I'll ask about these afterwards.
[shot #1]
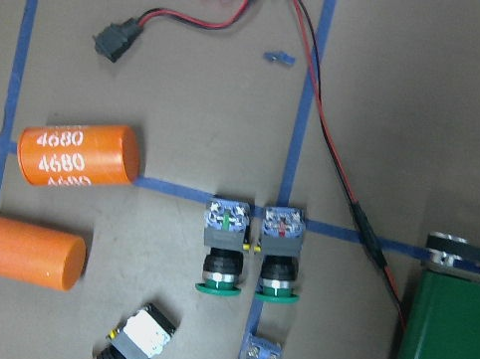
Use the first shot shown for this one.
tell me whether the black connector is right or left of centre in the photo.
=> left
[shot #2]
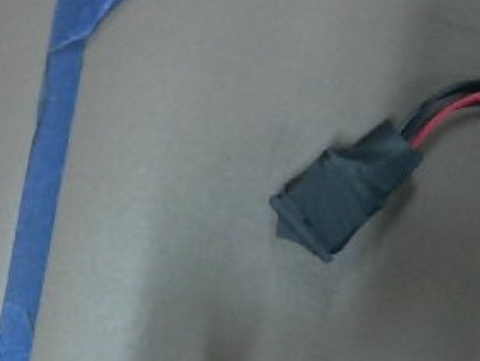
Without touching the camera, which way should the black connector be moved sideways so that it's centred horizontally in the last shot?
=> left
